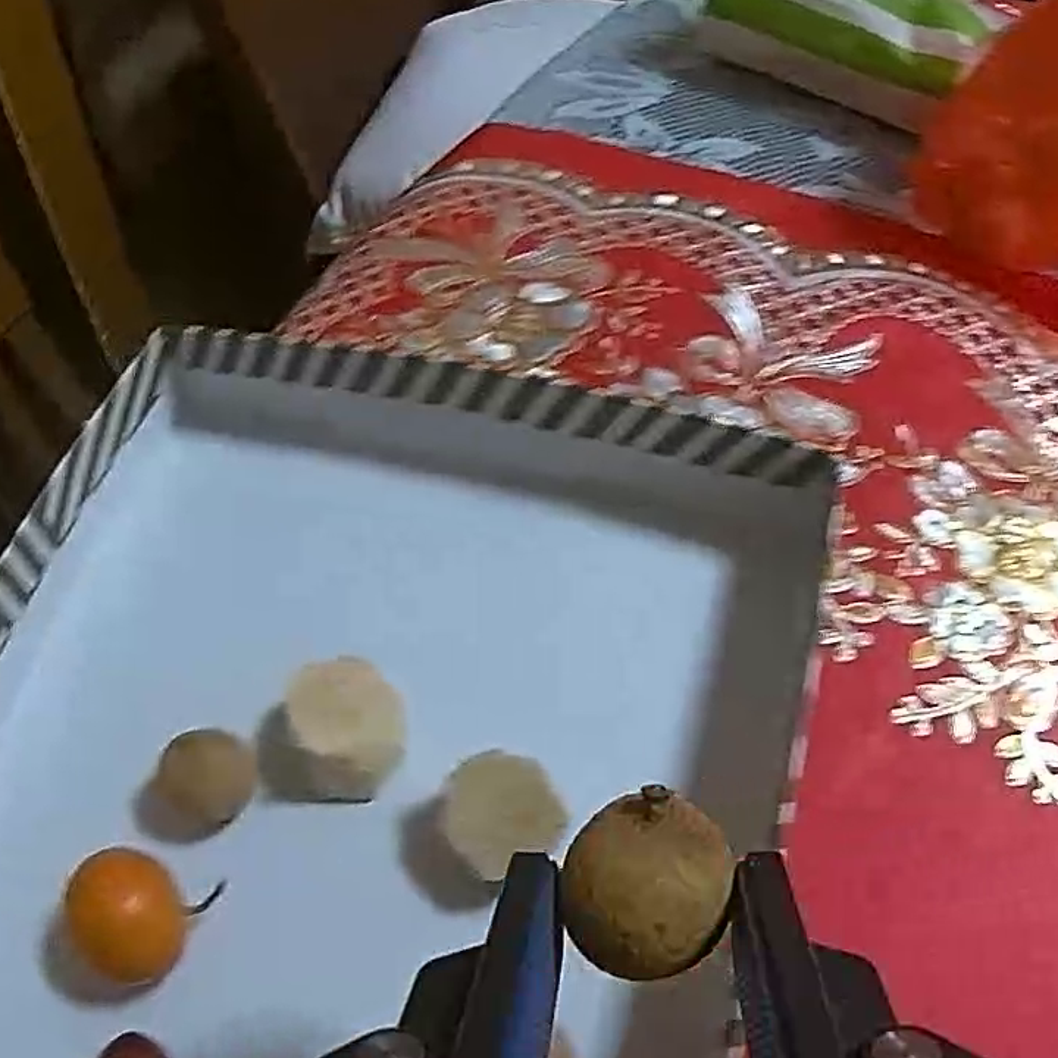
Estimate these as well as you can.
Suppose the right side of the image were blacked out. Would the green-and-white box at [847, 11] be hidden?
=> yes
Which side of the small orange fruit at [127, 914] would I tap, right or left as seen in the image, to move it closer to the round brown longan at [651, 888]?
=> left
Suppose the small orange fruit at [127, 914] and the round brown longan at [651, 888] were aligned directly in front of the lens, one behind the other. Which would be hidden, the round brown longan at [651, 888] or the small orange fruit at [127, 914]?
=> the small orange fruit
